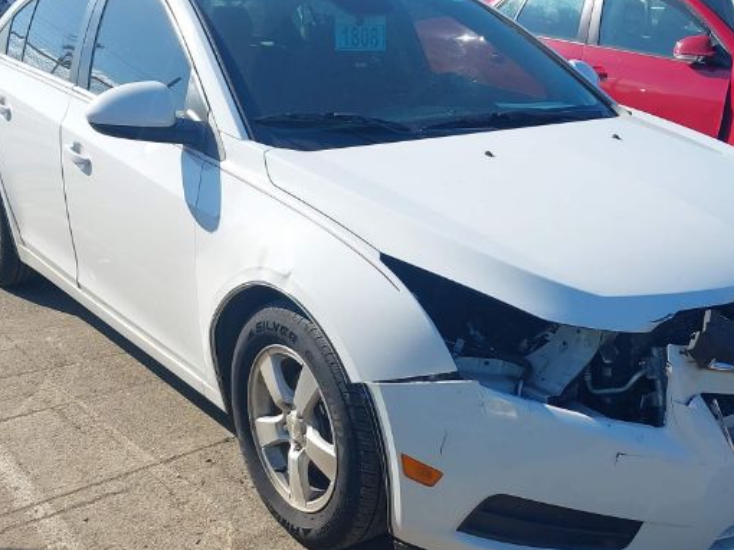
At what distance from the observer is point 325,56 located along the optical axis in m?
3.58

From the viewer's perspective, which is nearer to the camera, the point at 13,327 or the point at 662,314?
the point at 662,314

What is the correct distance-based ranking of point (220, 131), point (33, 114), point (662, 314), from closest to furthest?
point (662, 314)
point (220, 131)
point (33, 114)

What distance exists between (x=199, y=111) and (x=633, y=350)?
66.0 inches

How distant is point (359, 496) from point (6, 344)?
2632 millimetres

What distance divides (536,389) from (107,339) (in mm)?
2810

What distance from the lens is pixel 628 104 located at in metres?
6.47

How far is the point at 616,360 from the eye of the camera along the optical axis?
98.4 inches

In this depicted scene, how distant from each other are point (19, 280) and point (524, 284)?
3619mm

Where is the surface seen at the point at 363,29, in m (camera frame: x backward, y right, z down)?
(-3.78, -0.01, -0.94)

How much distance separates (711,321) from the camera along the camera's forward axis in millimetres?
2422

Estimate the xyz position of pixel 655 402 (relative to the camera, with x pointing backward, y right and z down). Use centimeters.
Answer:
(-243, 73, 32)

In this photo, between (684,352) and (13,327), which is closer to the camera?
(684,352)

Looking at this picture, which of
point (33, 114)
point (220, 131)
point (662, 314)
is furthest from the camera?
point (33, 114)

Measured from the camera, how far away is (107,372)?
4.36 meters

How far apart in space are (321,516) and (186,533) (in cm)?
55

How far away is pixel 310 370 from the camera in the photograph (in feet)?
9.03

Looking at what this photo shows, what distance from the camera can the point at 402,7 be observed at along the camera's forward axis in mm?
4001

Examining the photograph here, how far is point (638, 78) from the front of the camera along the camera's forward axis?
6449 millimetres

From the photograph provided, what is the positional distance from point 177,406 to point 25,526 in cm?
92

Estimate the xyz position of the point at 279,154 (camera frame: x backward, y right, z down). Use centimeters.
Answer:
(-303, -27, -37)

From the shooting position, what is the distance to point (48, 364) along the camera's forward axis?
4.45m

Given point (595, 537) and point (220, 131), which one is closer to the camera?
point (595, 537)
